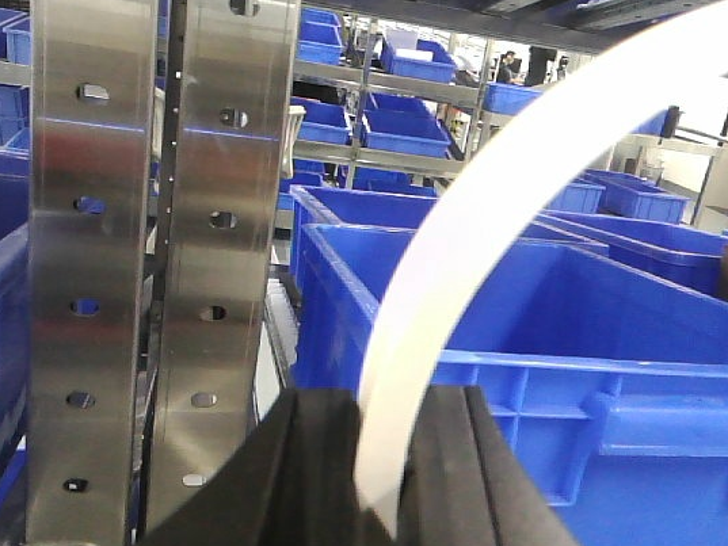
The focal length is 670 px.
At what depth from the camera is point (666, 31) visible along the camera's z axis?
0.085 m

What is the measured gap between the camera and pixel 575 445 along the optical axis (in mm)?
350

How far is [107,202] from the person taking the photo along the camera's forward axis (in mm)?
282

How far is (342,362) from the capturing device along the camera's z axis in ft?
1.533

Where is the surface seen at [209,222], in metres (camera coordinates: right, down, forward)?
(-0.069, -0.023, 0.299)

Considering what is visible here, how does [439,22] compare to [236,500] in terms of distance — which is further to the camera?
[439,22]

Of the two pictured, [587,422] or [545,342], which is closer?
[587,422]

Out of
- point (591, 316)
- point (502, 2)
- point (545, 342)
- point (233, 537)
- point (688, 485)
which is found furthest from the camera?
point (502, 2)

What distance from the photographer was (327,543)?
84 mm

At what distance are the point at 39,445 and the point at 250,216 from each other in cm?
14.5

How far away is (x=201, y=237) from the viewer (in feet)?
0.987

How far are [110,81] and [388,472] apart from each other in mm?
228

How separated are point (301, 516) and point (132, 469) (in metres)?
0.272

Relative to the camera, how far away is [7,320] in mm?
359

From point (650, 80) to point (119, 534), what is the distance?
13.24 inches

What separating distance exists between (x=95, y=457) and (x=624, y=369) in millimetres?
259

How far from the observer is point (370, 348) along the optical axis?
0.100m

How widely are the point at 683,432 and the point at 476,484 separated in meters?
0.303

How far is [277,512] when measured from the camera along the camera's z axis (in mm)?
84

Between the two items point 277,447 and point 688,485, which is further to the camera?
point 688,485

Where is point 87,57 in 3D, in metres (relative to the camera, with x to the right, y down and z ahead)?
(-0.108, -0.085, 0.261)

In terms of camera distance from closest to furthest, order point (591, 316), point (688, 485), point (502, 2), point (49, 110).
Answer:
point (49, 110) < point (688, 485) < point (591, 316) < point (502, 2)

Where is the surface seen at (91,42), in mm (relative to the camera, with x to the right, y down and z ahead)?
(-106, -90, 260)
